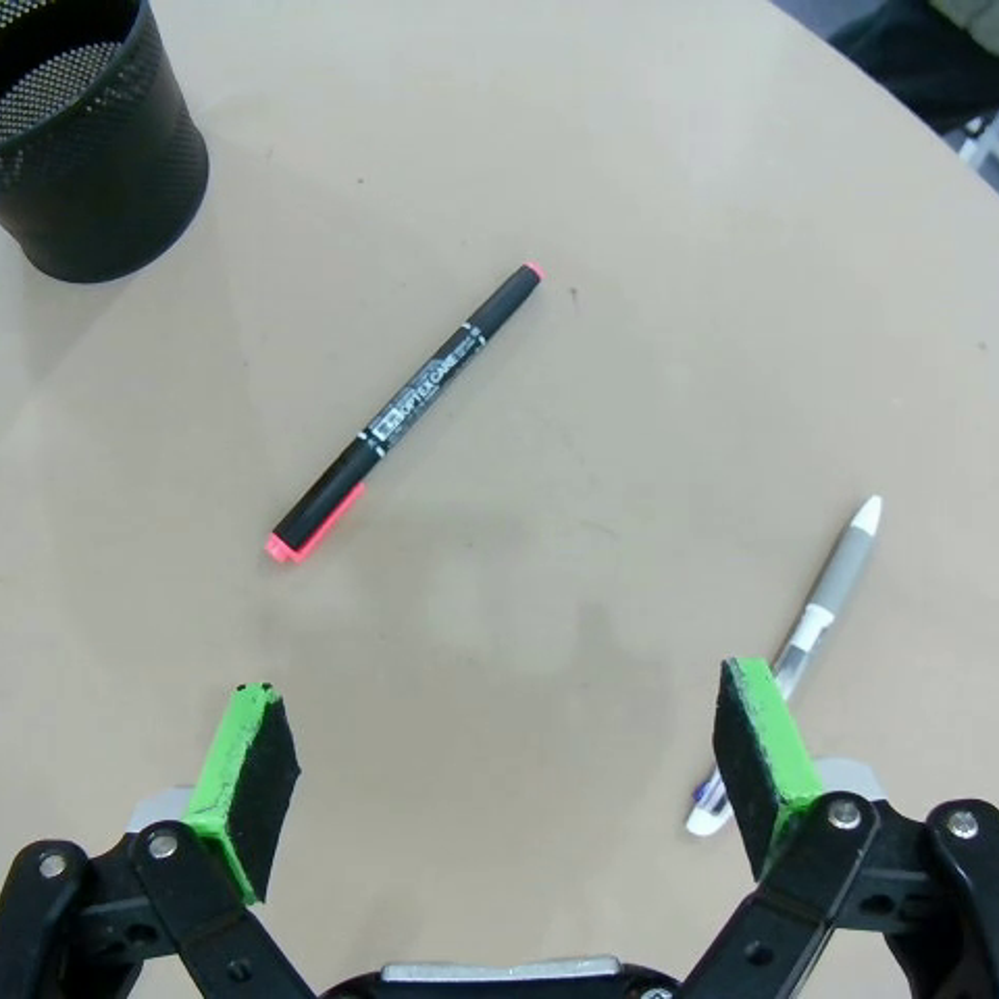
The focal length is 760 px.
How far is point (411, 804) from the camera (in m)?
0.239
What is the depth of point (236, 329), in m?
0.245
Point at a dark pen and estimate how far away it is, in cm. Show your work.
Location: (406, 411)
Edges: (274, 559), (533, 269)
Apparent span = √((533 - 274)² + (559 - 269)²) = 389 px
True span ≈ 13.0 cm
Depth = focal length · true span / apparent span = 760 · 13.0 / 389 = 25.4 cm
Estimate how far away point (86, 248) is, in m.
0.216
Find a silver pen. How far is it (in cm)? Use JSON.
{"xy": [802, 635], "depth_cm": 25.5}
